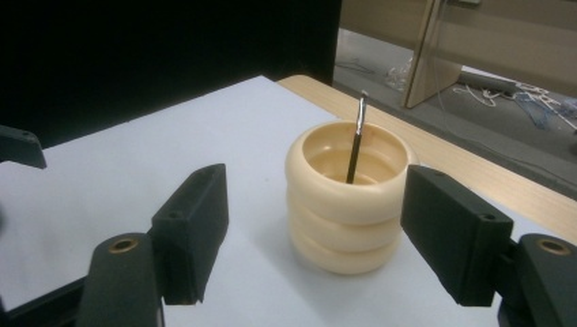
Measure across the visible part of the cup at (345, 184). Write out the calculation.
Physical size ≈ 12.5 cm
Opposite edges: (326, 269), (360, 123)
Apparent size = √((360 - 326)² + (269 - 123)²) = 150 px
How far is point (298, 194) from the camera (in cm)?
21.8
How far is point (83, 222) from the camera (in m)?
0.30
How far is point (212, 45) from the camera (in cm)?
102.3
